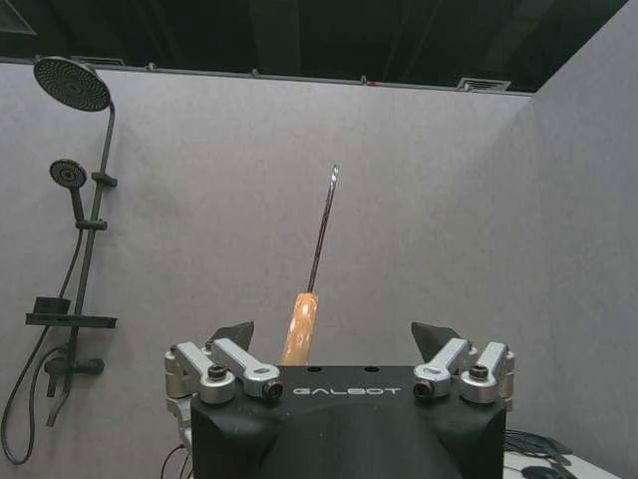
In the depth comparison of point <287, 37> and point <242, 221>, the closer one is point <242, 221>.
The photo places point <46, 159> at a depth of one hundred fifty-seven centimetres.
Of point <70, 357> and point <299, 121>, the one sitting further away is point <299, 121>.
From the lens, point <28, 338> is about one hundred forty-three centimetres away.
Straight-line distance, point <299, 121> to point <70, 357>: one hundred twenty-five centimetres.
